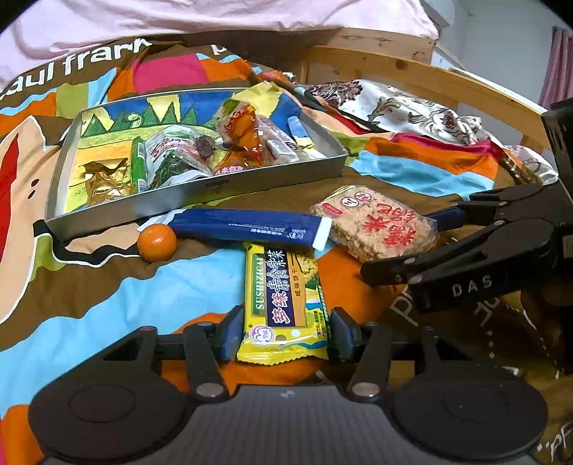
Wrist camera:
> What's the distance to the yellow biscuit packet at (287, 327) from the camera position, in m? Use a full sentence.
In this image, the depth of the yellow biscuit packet at (287, 327) is roughly 0.141 meters.
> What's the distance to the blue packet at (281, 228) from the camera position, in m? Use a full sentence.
In this image, the depth of the blue packet at (281, 228) is roughly 0.189 meters.
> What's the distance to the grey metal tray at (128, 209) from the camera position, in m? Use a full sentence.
In this image, the depth of the grey metal tray at (128, 209) is roughly 0.215 meters.
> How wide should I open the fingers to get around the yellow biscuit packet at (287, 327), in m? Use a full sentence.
The estimated width of the yellow biscuit packet at (287, 327) is 0.048 meters.
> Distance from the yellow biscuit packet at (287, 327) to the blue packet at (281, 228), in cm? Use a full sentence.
Taking depth into account, the blue packet at (281, 228) and the yellow biscuit packet at (287, 327) are 7.5 centimeters apart.
